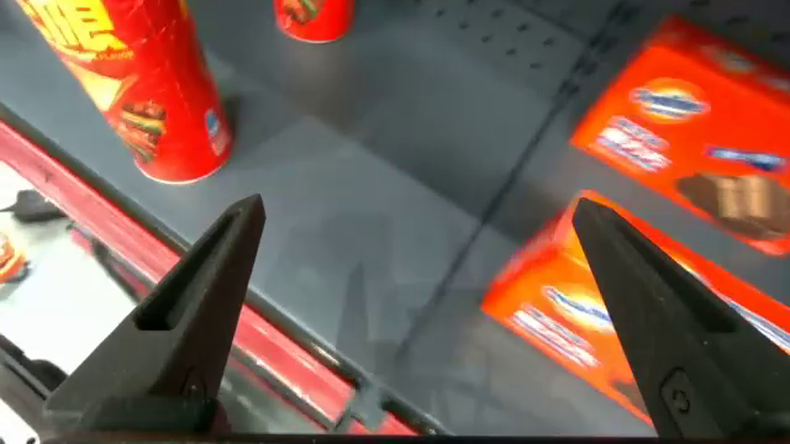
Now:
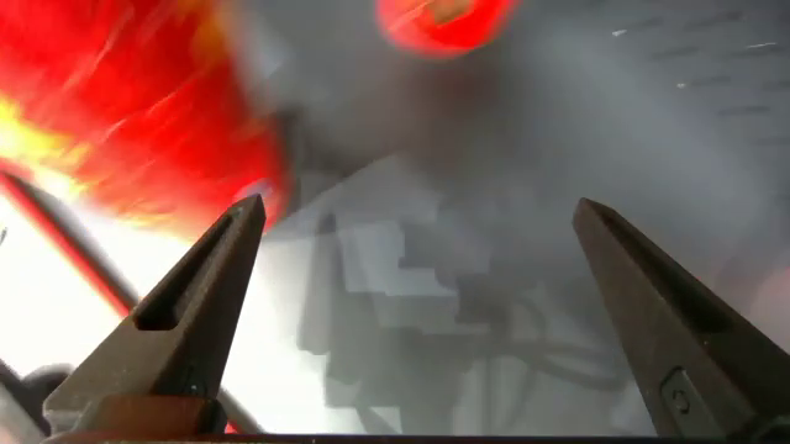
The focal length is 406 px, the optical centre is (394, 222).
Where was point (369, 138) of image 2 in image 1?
[279, 98]
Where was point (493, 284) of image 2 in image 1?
[373, 176]
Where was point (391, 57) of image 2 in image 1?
[292, 49]
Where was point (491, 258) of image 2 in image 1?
[371, 161]
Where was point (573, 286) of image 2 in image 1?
[431, 174]
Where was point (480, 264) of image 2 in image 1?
[363, 165]
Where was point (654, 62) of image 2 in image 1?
[476, 35]
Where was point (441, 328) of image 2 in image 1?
[337, 204]
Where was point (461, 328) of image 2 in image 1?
[351, 203]
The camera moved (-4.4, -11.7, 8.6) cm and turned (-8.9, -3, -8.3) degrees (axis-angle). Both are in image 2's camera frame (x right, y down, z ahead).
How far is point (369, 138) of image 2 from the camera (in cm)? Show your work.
In image 1: (279, 98)
Lens distortion: small
Corrected for the turn = (279, 98) rotated by (8.9, 3, 8.3) degrees = (320, 12)
Disparity in y = 12 − 138 = -126 px
Pixels from centre = 12 − 222 = -210 px
Depth = (focal length × move down − pixels from centre × move ahead) ÷ disparity = (406 × (-11.7) − (-210) × 8.6) ÷ (-126) = (-4750.2 − (-1806)) ÷ (-126) = -2944.2 ÷ (-126) = 23.4 cm
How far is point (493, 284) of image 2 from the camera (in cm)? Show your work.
In image 1: (373, 176)
Lens distortion: small
Corrected for the turn = (373, 176) rotated by (8.9, 3, 8.3) degrees = (406, 110)
Disparity in y = 110 − 284 = -174 px
Pixels from centre = 110 − 222 = -112 px
Depth = (focal length × move down − pixels from centre × move ahead) ÷ disparity = (406 × (-11.7) − (-112) × 8.6) ÷ (-174) = (-4750.2 − (-963.2)) ÷ (-174) = -3787 ÷ (-174) = 21.8 cm
